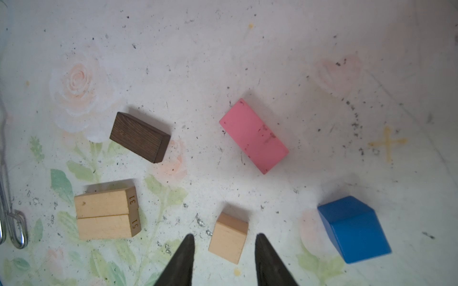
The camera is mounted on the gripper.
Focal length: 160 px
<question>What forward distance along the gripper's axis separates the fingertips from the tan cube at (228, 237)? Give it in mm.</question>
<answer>34 mm.</answer>
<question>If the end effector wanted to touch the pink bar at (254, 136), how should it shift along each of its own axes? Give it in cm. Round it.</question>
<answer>Right: 3 cm / up: 4 cm / forward: 7 cm.</answer>
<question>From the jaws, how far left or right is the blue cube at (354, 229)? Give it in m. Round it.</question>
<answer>Right: 0.09 m.</answer>
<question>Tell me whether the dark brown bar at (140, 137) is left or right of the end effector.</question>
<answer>Left.</answer>
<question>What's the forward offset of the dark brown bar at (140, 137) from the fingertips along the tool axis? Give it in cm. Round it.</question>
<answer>9 cm.</answer>
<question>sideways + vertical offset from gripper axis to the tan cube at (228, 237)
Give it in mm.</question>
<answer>Right: 5 mm / down: 42 mm.</answer>
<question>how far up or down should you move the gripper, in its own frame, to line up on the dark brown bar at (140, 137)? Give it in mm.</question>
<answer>Up: 26 mm.</answer>
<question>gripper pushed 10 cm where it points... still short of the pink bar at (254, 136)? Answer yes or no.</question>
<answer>No.</answer>
